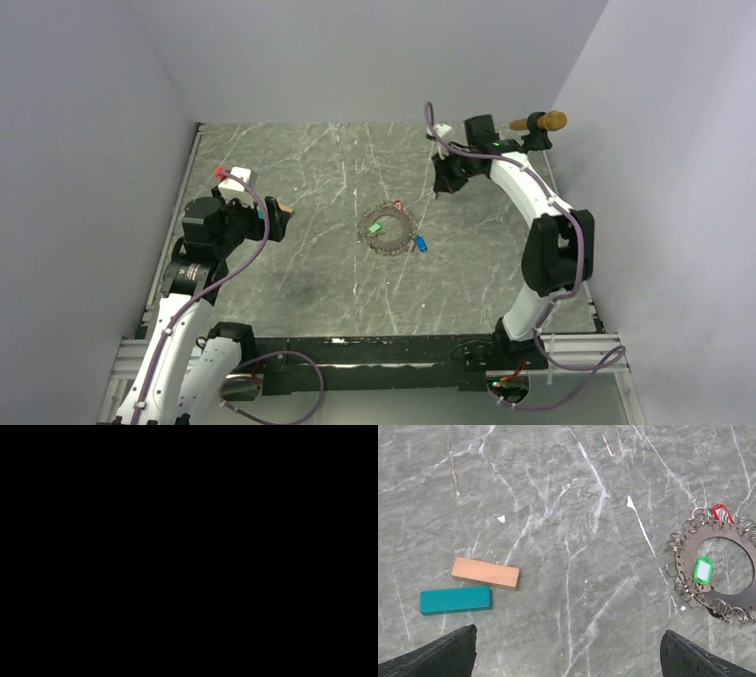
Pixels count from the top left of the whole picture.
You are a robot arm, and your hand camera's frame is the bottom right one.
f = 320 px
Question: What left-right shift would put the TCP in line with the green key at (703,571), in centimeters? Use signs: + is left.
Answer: -16.5

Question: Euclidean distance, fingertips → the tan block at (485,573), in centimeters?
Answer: 24.8

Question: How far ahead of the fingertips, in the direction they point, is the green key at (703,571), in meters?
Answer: 0.210

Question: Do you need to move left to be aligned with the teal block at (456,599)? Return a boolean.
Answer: true

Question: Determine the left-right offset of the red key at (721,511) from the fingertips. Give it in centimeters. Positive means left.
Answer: -20.7

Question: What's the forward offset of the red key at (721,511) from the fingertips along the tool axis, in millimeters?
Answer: 306

